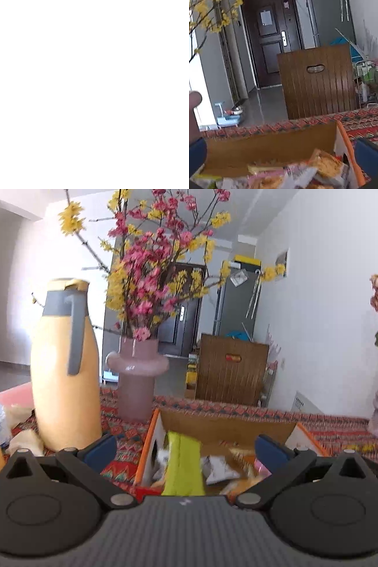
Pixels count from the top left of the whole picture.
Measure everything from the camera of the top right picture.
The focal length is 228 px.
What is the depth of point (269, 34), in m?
4.69
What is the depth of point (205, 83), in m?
2.82
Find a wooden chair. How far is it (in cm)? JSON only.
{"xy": [317, 79], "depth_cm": 118.3}
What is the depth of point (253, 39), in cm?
471.7
